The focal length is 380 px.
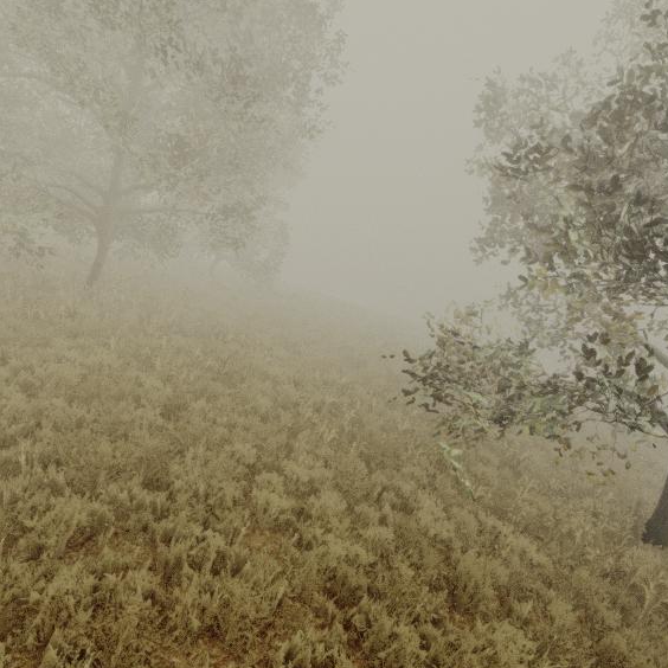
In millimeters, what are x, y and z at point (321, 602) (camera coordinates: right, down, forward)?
(-151, 3021, 4228)

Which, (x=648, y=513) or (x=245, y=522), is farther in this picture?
(x=648, y=513)

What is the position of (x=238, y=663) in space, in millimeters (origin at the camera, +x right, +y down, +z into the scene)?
(-888, 3048, 3436)

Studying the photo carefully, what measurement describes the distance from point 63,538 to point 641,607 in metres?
8.26

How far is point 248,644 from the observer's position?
3.32 m

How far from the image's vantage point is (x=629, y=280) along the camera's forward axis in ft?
17.4

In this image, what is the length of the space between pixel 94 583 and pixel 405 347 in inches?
826

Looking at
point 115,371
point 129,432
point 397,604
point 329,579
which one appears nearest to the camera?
point 397,604

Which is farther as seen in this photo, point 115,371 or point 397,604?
point 115,371

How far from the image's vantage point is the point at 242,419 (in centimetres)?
719

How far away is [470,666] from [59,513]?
4508 millimetres

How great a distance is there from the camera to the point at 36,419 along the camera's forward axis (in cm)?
529

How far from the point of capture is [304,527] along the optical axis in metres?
5.08

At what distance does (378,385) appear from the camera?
39.3 ft

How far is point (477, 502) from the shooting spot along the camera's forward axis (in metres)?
7.38

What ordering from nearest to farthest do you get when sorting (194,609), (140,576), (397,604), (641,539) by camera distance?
(194,609) < (140,576) < (397,604) < (641,539)

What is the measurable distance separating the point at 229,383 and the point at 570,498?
867cm

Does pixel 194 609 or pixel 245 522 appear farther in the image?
pixel 245 522

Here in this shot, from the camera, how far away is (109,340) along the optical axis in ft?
27.5

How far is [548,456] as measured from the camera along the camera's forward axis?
38.4ft

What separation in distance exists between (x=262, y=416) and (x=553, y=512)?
19.3 feet

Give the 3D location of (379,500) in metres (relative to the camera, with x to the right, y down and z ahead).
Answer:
(0.78, 2.90, 6.60)

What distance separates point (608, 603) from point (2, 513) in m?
8.01
